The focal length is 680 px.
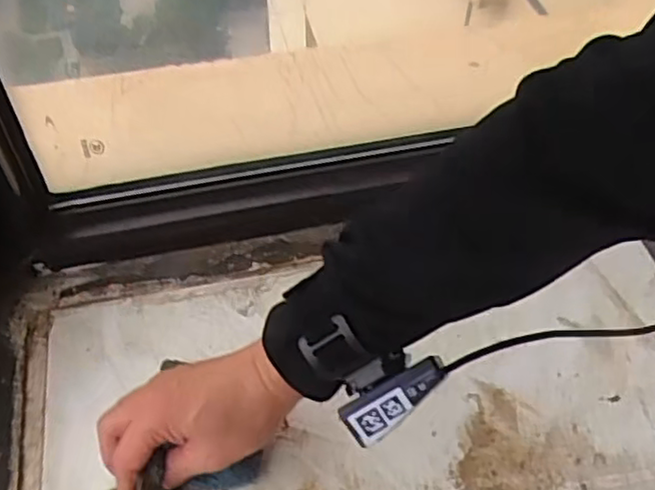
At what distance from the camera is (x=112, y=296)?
1.887 ft

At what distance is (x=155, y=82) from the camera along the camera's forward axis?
76.1cm

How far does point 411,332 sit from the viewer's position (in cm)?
40.9

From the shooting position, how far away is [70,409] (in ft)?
1.65

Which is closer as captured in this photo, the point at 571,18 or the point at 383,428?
the point at 383,428

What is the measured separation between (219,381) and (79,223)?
0.751 feet

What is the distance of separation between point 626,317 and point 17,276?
1.668ft

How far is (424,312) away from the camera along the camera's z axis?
396mm

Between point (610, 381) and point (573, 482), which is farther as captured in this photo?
point (610, 381)

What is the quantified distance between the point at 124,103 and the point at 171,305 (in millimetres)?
306

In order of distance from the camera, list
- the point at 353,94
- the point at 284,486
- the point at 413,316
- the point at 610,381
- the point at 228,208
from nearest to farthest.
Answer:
1. the point at 413,316
2. the point at 284,486
3. the point at 610,381
4. the point at 228,208
5. the point at 353,94

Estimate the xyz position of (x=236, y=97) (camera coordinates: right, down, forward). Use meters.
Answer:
(-0.102, -0.167, 0.770)

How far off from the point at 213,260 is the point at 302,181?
105mm

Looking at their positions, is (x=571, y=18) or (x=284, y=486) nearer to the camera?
(x=284, y=486)

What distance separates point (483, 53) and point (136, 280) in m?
0.48

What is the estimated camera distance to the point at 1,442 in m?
0.49

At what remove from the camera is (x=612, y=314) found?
0.57m

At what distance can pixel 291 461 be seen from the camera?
19.15 inches

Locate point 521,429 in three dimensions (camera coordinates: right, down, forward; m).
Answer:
(0.143, 0.136, 0.503)

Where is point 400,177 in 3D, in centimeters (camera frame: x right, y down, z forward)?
(6.4, -5.9, 59.9)

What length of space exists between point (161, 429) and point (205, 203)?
0.22m

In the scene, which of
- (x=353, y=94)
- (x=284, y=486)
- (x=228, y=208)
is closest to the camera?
(x=284, y=486)

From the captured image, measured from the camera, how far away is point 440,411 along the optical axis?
1.679 feet
